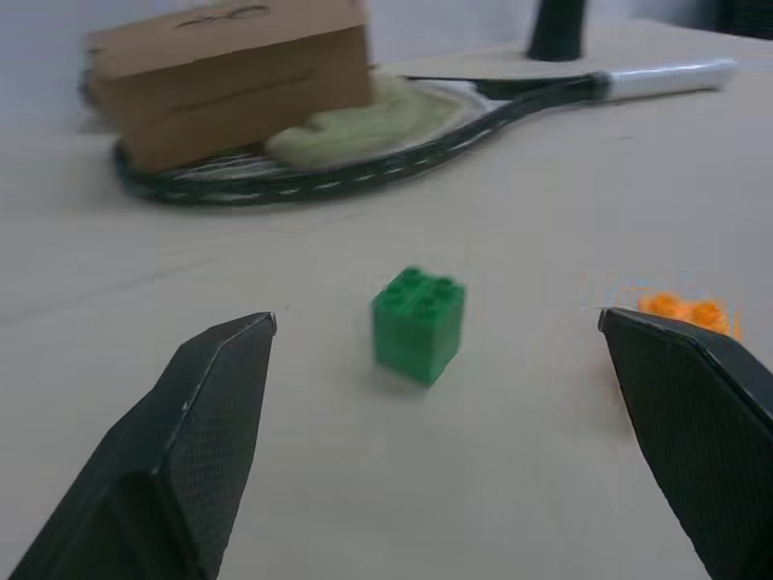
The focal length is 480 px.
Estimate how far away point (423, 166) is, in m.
0.35
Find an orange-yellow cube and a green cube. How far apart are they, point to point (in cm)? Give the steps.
Orange-yellow cube: pixel (687, 309), depth: about 18.6 cm
Green cube: pixel (418, 324), depth: about 18.9 cm
Difference in the image plane: about 10.6 cm
Depth difference = 18.9 - 18.6 = 0.3 cm
Distance = sqrt(difference in the image plane^2 + depth difference^2) = sqrt(10.6^2 + 0.3^2) = 10.6 cm
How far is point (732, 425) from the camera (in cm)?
6.4
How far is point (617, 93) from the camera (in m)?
0.47
